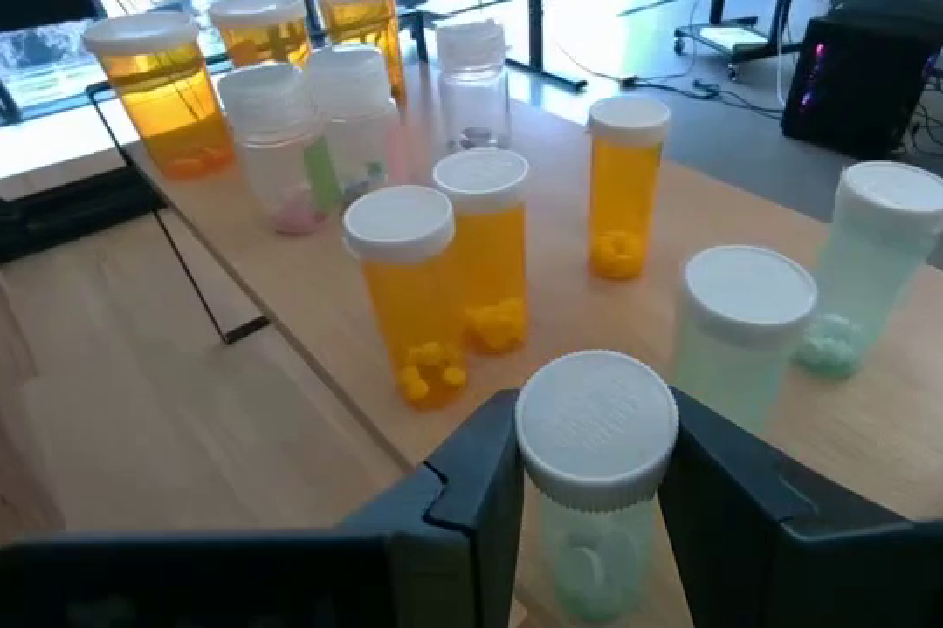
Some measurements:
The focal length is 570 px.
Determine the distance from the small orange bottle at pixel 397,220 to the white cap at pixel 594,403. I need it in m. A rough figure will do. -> Approximately 0.07 metres.
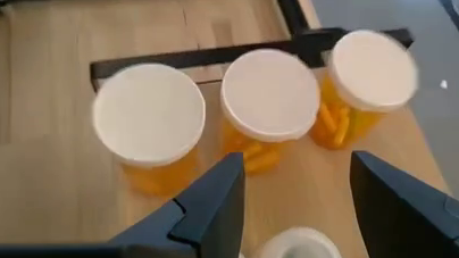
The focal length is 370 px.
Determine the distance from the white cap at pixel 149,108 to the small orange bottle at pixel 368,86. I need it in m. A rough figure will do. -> Approximately 0.10 metres.
